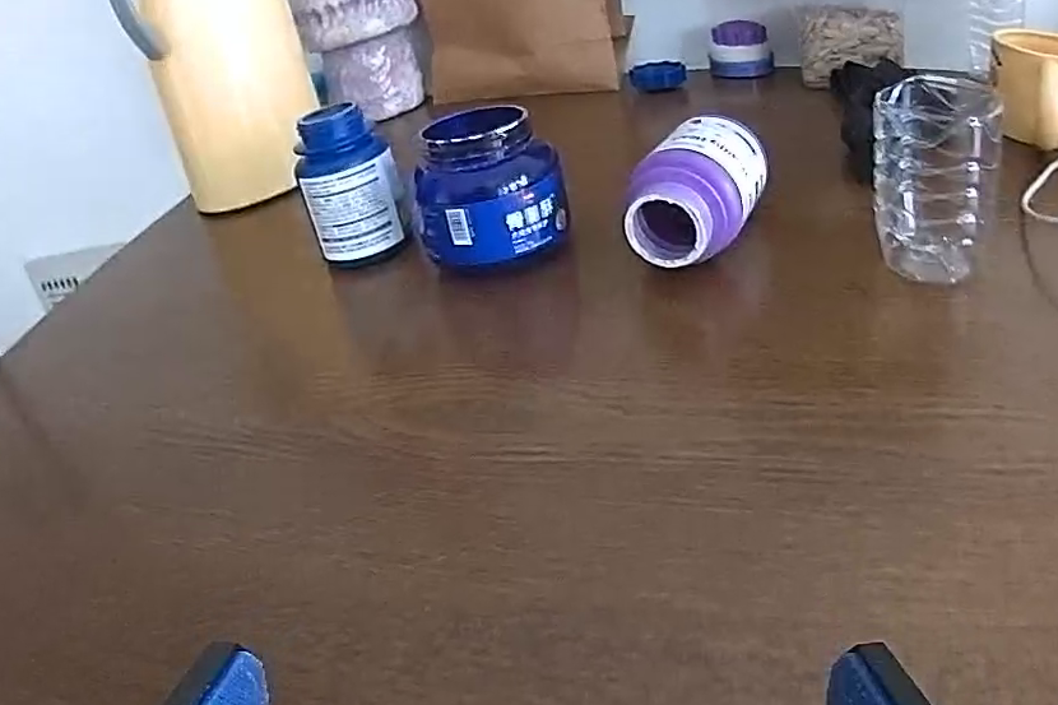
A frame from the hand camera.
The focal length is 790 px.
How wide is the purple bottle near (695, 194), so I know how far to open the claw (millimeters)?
62 millimeters

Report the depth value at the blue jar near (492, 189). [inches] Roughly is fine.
16 inches

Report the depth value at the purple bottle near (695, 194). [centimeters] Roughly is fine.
37 centimeters

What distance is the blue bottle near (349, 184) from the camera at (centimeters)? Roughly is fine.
44 centimeters

